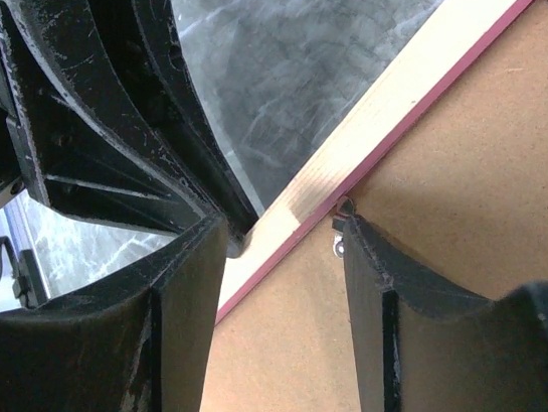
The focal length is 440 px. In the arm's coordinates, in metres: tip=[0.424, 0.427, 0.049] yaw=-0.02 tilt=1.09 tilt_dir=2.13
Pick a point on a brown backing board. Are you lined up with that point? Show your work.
Brown backing board: at (546, 132)
Going straight down, the gripper lands at: (310, 219)
Error right in the picture: about 0.074 m
Error up in the picture: about 0.029 m
Picture right, in the arm's axes = (cos(yaw), sin(yaw)) = (cos(-0.02), sin(-0.02)) = (1.000, -0.020)
Picture up, in the arm's axes = (-sin(yaw), cos(yaw)) = (0.020, 1.000)
Move = error right * picture right + error up * picture up = 0.074 * (1.000, -0.020) + 0.029 * (0.020, 1.000) = (0.075, 0.028) m
Target = tip + move = (0.424, 0.427) + (0.075, 0.028) = (0.499, 0.455) m
Length of the move = sqrt(0.075^2 + 0.028^2) = 0.080 m
Lined up (within 0.02 m)? 0.080 >= 0.02, so no
